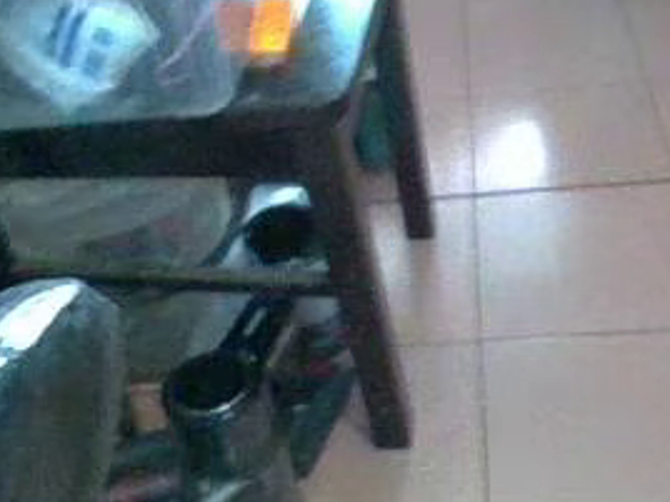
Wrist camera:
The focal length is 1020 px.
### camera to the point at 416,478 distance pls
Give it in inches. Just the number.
39.9

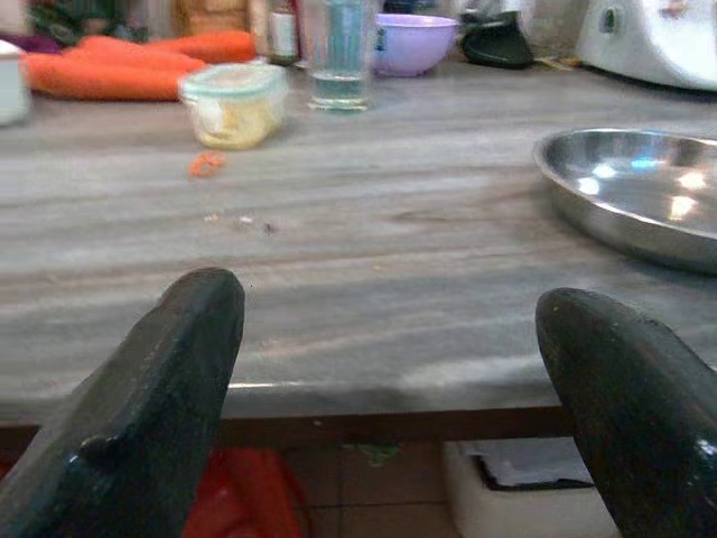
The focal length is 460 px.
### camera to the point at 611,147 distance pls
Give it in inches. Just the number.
11.3

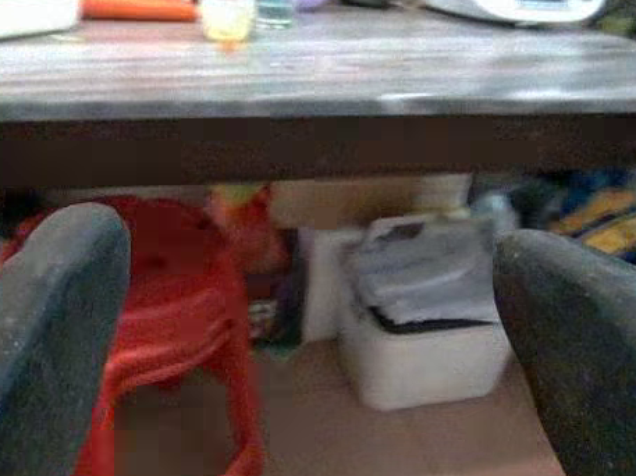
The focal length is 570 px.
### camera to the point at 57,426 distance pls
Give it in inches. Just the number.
2.7

